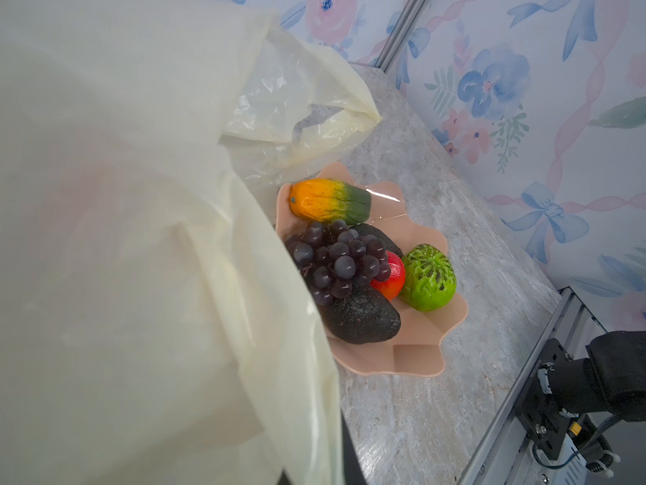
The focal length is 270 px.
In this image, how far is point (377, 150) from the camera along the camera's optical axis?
0.540 meters

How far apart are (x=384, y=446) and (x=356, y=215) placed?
0.232m

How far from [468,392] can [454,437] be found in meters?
0.062

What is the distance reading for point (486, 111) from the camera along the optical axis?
66.6 cm

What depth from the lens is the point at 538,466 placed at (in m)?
0.336

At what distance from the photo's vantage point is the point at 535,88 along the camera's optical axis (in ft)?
1.910

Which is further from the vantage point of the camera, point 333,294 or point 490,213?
point 490,213

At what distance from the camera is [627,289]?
54.2 centimetres

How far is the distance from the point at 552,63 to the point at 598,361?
0.541m

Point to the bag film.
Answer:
(111, 251)

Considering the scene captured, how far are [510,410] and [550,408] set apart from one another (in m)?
0.065

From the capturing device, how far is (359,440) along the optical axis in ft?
0.867

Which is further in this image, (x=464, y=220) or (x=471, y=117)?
(x=471, y=117)

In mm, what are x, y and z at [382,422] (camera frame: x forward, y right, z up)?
(282, 63, -178)

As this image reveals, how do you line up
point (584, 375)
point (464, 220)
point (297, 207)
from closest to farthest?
point (297, 207) → point (584, 375) → point (464, 220)

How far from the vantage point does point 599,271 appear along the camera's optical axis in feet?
1.869

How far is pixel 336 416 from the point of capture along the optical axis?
72mm

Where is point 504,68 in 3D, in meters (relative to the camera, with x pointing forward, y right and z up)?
(0.617, 0.412, 0.370)
